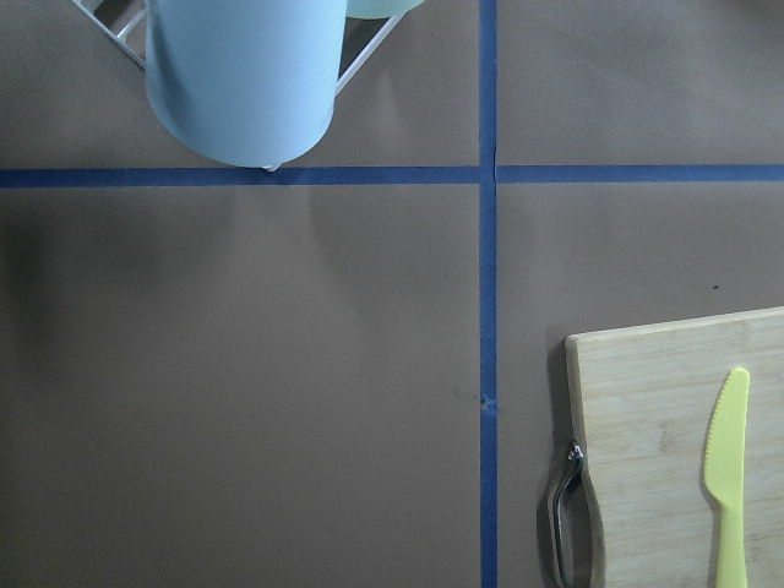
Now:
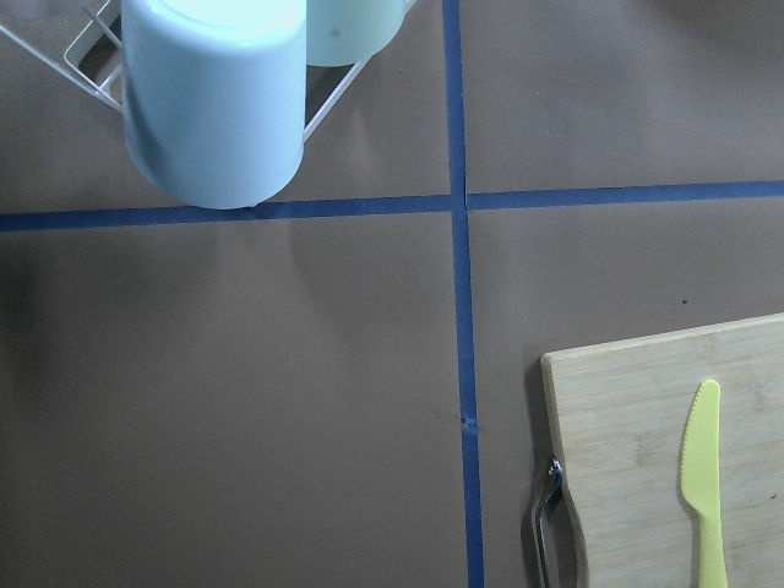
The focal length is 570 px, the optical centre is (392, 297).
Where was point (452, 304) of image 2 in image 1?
[476, 280]
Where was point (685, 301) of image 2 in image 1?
[716, 287]
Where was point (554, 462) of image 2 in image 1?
[575, 447]
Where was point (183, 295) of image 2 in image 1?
[196, 261]
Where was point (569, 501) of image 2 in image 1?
[588, 487]
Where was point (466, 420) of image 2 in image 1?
[485, 401]
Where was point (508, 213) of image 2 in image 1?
[539, 188]
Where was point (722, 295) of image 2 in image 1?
[754, 282]
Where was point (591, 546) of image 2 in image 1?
[609, 534]
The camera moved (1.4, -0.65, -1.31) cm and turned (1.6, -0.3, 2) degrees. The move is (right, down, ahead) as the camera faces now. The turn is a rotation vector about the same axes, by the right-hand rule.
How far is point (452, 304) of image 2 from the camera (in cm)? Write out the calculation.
Same point in image 1: (476, 280)
Lens distortion: small
Without the rotation = (476, 280) rotated by (-1.6, 0.3, -2) degrees = (479, 293)
Parallax in x = 479 - 452 = 27 px
Pixels from centre = 479 - 392 = 87 px
Depth = (focal length * move right - pixels from centre * move ahead) / parallax = (570 * 1.4 - 87 * (-1.31)) / 27 = (798 - (-113.97)) / 27 = 911.97 / 27 = 33.8 cm
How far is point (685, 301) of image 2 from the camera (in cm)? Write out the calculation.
Same point in image 1: (716, 287)
Lens distortion: small
Without the rotation = (716, 287) rotated by (-1.6, 0.3, -2) degrees = (720, 292)
Parallax in x = 720 - 685 = 35 px
Pixels from centre = 720 - 392 = 328 px
Depth = (focal length * move right - pixels from centre * move ahead) / parallax = (570 * 1.4 - 328 * (-1.31)) / 35 = (798 - (-429.68)) / 35 = 1227.68 / 35 = 35.1 cm
